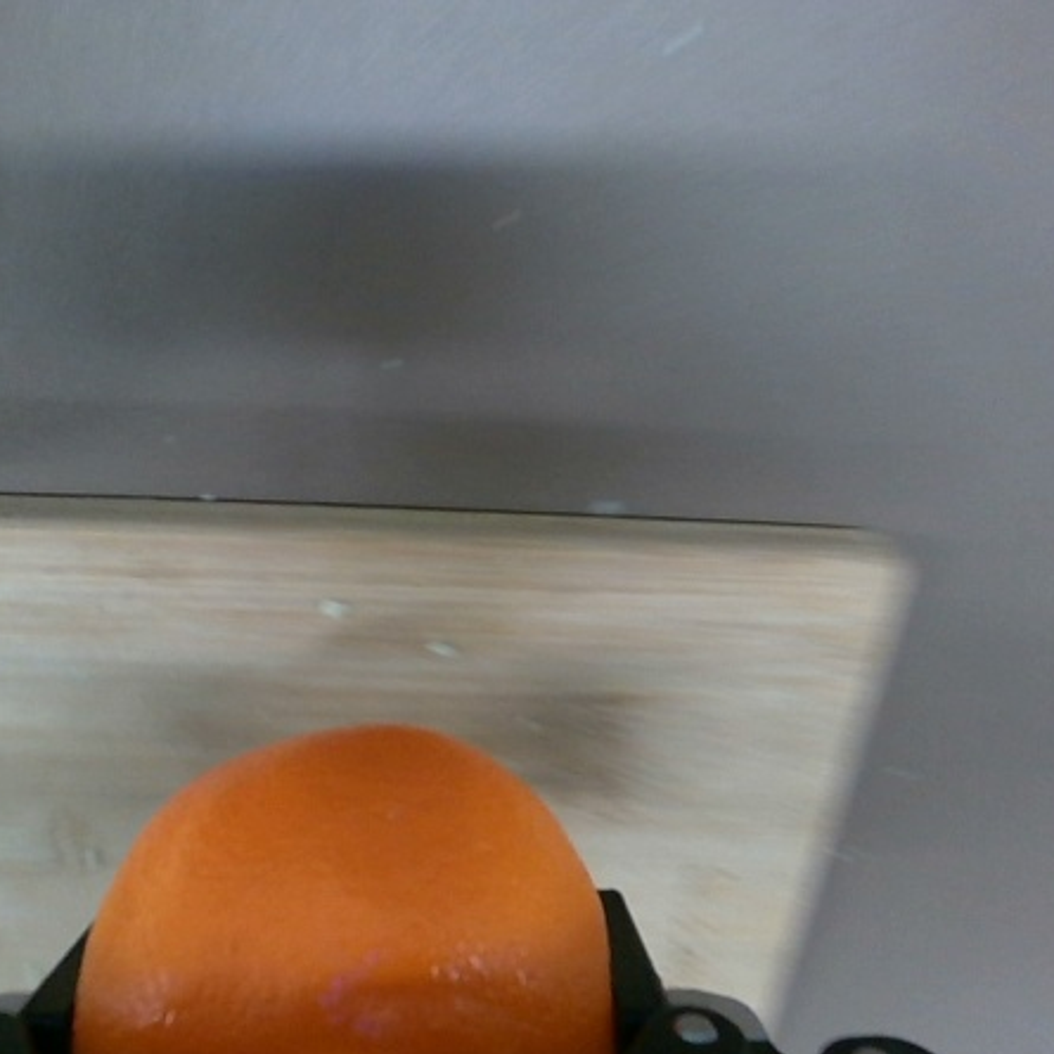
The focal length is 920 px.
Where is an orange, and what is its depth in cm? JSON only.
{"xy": [351, 934], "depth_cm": 10.9}
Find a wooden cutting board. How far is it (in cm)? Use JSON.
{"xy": [24, 669], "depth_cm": 19.5}
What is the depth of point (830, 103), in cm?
15.9
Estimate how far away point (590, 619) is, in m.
0.189
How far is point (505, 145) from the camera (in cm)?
16.2
